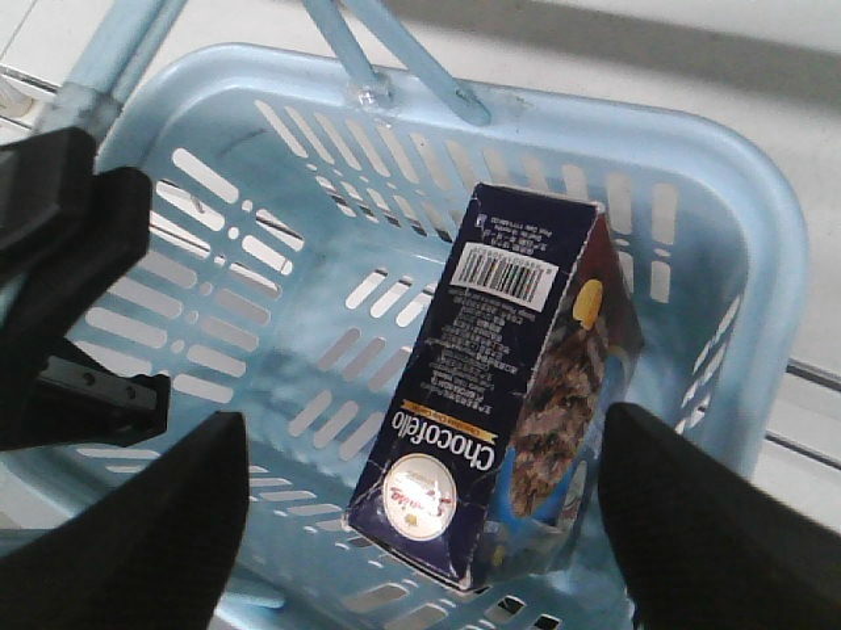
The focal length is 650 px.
Q1. Should the TCP slide left or right to align with the basket?
A1. left

Q2. Work out how the tool tip must move in its own frame to touch the handle at [396, 36]. [inches] Roughly is fine.
A2. left by 0 / up by 3 / forward by 4

Q3. Looking down the gripper's axis, how far ahead of the tips is the basket? [inches] Roughly is fine.
A3. 11

